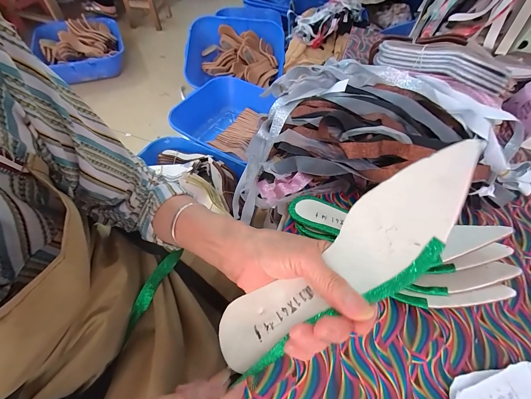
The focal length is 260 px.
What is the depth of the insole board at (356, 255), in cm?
21.4
